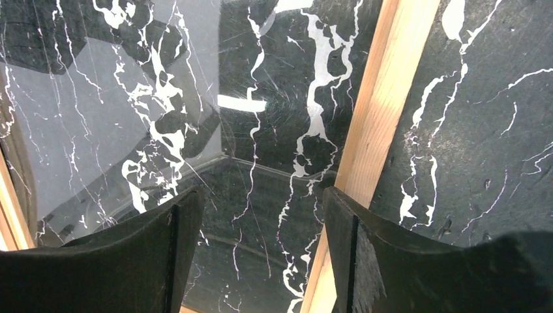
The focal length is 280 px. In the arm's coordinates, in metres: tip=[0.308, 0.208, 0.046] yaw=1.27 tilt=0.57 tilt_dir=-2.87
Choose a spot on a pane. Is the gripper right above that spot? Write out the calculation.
Pane: pixel (261, 130)
Spot straight below the gripper: (280, 168)
Offset right in the picture ≈ -0.012 m
Offset up in the picture ≈ 0.024 m
Picture right, in the arm's axes = (cos(yaw), sin(yaw)) = (cos(1.27), sin(1.27)) = (0.296, 0.955)
Picture up, in the arm's axes = (-sin(yaw), cos(yaw)) = (-0.955, 0.296)
Move = offset right · picture right + offset up · picture up = -0.012 · (0.296, 0.955) + 0.024 · (-0.955, 0.296) = (-0.026, -0.004) m
New position = tip + move = (0.308, 0.208) + (-0.026, -0.004) = (0.282, 0.204) m
Length of the move = √((-0.026)² + (-0.004)²) = 0.026 m
Lined up (within 0.02 m)? 0.026 ≥ 0.02, so no
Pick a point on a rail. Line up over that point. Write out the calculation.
Rail: pixel (378, 117)
Spot straight below the gripper: (280, 168)
Offset right in the picture ≈ 0.053 m
Offset up in the picture ≈ 0.039 m
Picture right, in the arm's axes = (cos(yaw), sin(yaw)) = (cos(1.27), sin(1.27)) = (0.296, 0.955)
Picture up, in the arm's axes = (-sin(yaw), cos(yaw)) = (-0.955, 0.296)
Move = offset right · picture right + offset up · picture up = 0.053 · (0.296, 0.955) + 0.039 · (-0.955, 0.296) = (-0.022, 0.062) m
New position = tip + move = (0.308, 0.208) + (-0.022, 0.062) = (0.286, 0.270) m
Length of the move = √((-0.022)² + 0.062²) = 0.066 m
Lined up before moving (within 0.02 m)? 0.066 ≥ 0.02, so no
